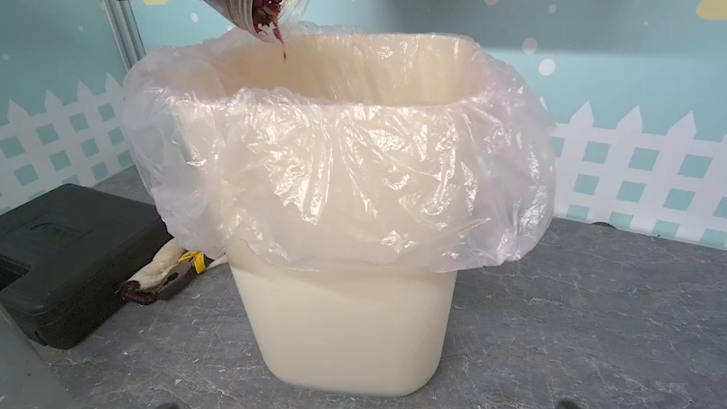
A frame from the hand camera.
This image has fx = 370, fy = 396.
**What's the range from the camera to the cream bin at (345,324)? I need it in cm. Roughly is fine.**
28 centimeters.

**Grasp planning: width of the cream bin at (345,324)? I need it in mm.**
256 millimeters.

